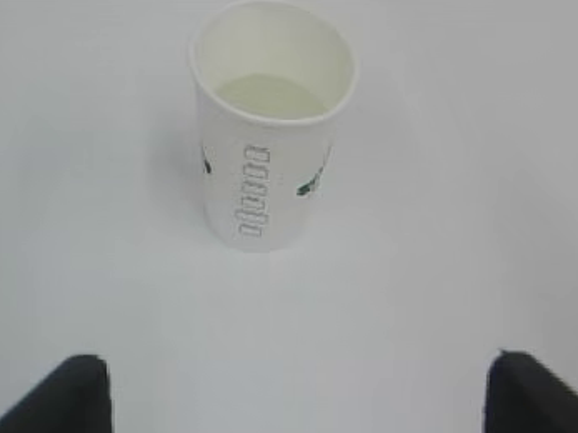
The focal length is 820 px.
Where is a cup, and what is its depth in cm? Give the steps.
Location: (274, 69)
Edges: (267, 0), (291, 240)
Apparent size = √((291 - 267)² + (240 - 0)²) = 241 px
True size ≈ 12.9 cm
Depth = focal length · true size / apparent size = 820 · 12.9 / 241 = 43.9 cm
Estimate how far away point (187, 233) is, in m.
0.459
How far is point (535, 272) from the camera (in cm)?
46.1
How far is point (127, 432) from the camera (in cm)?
37.7
